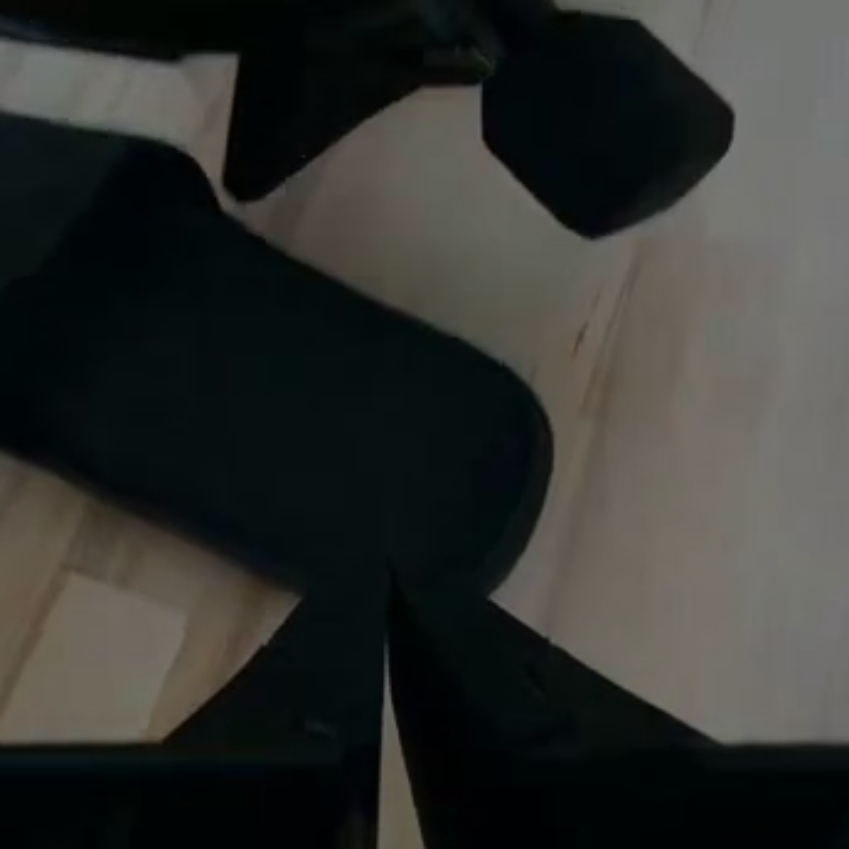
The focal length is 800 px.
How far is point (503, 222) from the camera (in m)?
0.266
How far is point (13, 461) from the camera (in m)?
0.258
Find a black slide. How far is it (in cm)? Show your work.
Location: (55, 298)
Opposite edges: (106, 494), (237, 222)
Apparent span = √((237 − 106)² + (494 − 222)²) = 302 px
Physical span ≈ 9.6 cm
Distance = focal length × physical span / apparent span = 800 × 9.6 / 302 = 25.4 cm
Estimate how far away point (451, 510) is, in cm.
21.9
